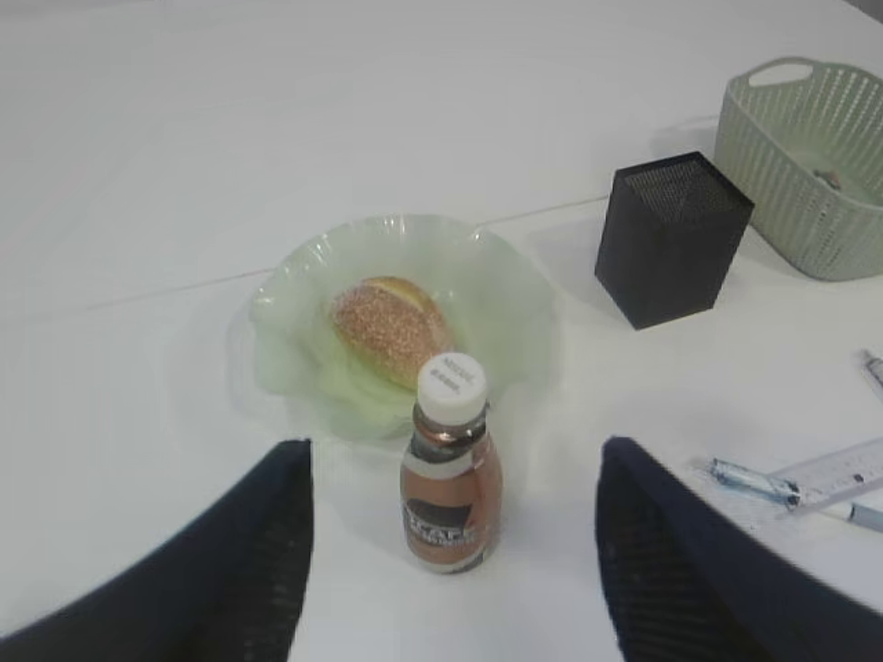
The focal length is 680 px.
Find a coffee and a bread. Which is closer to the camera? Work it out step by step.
Coffee: pixel (451, 470), depth: about 33.2 cm
Bread: pixel (389, 333), depth: about 46.4 cm
Depths: 33.2 < 46.4
Closer: coffee
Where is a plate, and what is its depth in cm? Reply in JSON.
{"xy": [513, 295], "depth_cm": 51.6}
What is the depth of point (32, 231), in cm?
63.1
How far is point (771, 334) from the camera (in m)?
0.532
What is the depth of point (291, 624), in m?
0.107
